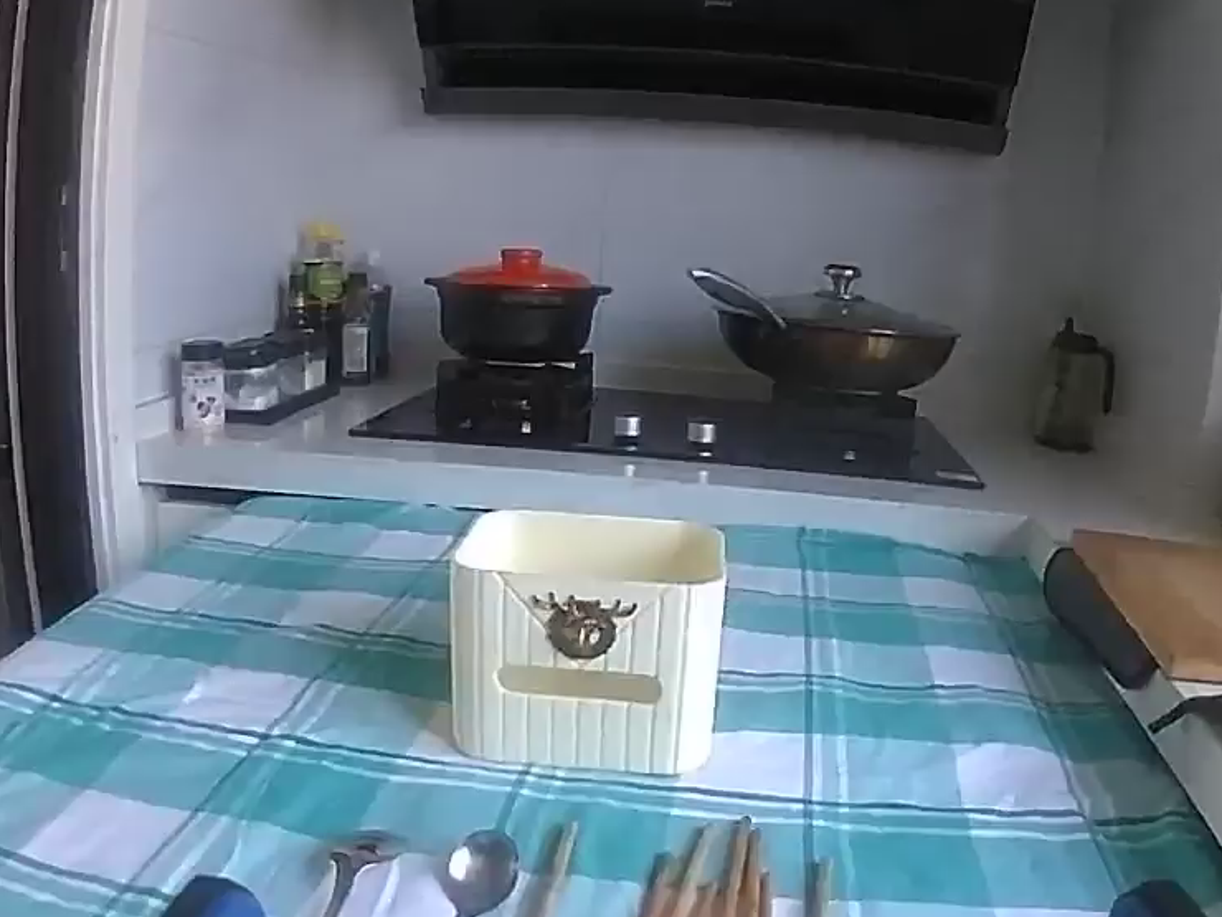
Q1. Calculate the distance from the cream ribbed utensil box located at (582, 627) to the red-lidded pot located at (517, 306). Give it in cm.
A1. Around 78.6 centimeters, point to point.

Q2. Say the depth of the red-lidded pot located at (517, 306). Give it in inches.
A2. 49.5 inches from the camera.

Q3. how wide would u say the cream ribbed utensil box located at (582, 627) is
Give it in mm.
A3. About 159 millimeters.

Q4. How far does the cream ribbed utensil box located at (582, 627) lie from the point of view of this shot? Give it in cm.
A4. Around 58.7 centimeters.

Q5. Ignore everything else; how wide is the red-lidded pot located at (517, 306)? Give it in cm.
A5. Maybe 20.6 centimeters.

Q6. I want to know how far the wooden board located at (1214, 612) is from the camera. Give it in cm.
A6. 73.4 centimeters.

